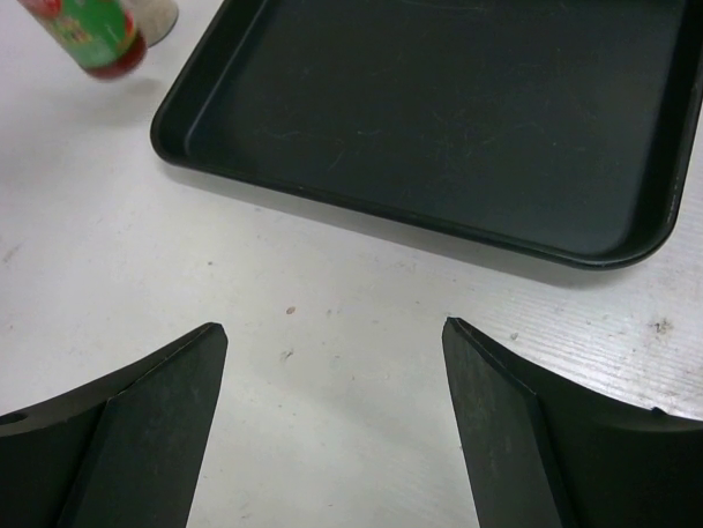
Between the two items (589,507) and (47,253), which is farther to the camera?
(47,253)

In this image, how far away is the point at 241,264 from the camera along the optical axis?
0.987 feet

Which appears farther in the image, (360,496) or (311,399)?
(311,399)

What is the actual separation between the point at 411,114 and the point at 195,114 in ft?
0.564

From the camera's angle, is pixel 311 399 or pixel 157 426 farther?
pixel 311 399

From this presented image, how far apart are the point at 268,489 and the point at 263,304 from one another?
10.6cm

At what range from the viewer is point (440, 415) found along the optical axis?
9.29 inches

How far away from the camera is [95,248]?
1.107 ft

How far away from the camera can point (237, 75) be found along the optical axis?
1.211 ft

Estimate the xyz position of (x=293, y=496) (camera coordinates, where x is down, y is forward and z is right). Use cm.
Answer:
(12.4, 23.8, -3.1)

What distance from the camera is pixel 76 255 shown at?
340 mm

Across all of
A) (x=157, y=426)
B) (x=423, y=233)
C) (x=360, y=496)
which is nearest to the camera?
(x=157, y=426)

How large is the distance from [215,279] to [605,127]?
10.30 inches

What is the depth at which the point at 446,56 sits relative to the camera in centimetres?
32.3

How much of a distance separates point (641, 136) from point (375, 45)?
7.58 inches

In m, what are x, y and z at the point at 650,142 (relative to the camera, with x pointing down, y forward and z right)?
(-0.070, 0.262, 0.173)

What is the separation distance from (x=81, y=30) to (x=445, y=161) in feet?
0.847

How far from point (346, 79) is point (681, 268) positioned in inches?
9.70

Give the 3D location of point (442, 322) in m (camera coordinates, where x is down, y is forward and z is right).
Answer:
(0.033, 0.254, 0.051)

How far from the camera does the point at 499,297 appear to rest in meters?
0.252

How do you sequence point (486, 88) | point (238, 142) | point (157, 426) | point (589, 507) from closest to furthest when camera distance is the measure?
point (589, 507) < point (157, 426) < point (486, 88) < point (238, 142)

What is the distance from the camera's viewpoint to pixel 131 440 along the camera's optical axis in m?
0.084

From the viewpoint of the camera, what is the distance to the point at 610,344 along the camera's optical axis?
22.9 cm
